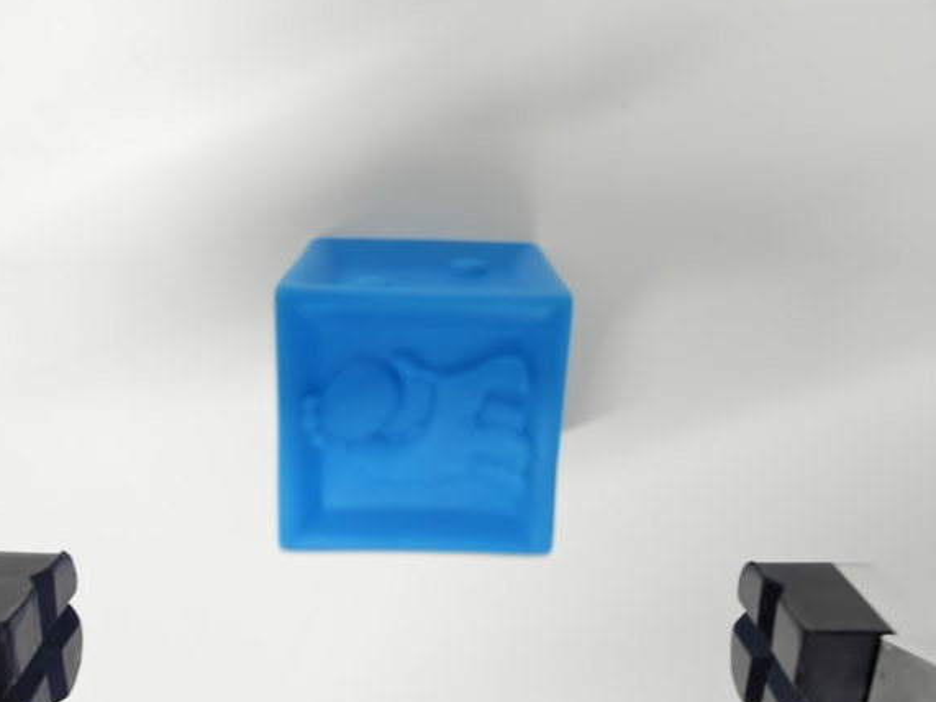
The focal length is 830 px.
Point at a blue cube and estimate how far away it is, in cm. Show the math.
Position in the image: (423, 348)
Endpoints: (279, 393), (561, 397)
Apparent size = sqrt((561 - 279)^2 + (397 - 393)^2) = 282 px
Real size ≈ 5.2 cm
Distance = focal length * real size / apparent size = 830 * 5.2 / 282 = 15.3 cm
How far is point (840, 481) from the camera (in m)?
0.214
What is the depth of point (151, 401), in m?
0.210
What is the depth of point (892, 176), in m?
0.191
